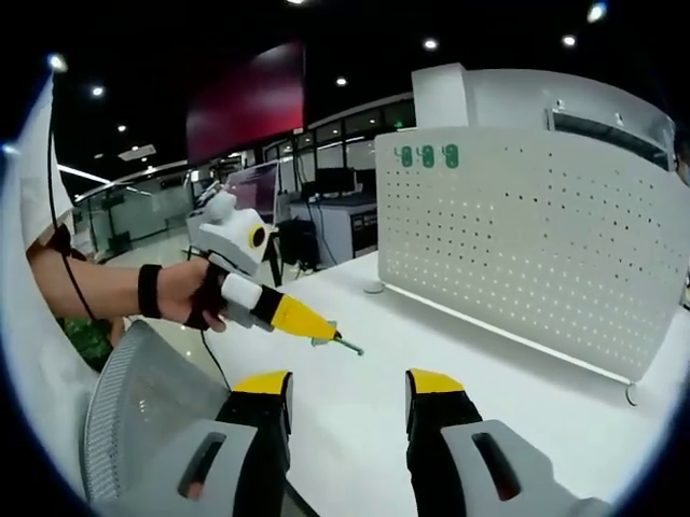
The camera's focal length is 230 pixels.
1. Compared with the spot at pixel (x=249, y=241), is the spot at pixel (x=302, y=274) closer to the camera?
no
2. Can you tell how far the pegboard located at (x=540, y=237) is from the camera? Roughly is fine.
~0.3 m
